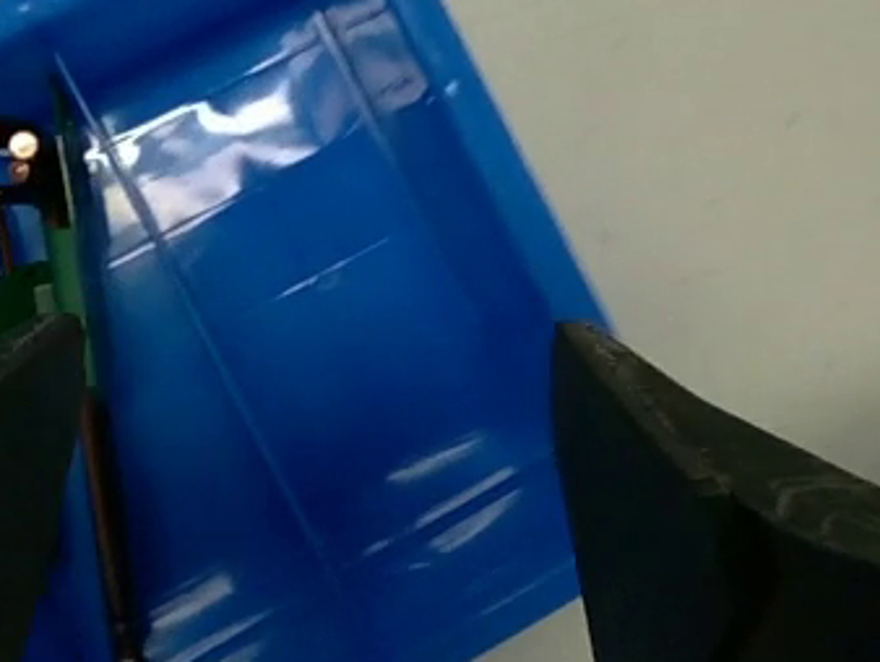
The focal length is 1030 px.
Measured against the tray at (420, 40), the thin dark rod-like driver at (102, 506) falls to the left in the image.
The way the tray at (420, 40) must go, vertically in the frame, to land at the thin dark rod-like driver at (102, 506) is down.
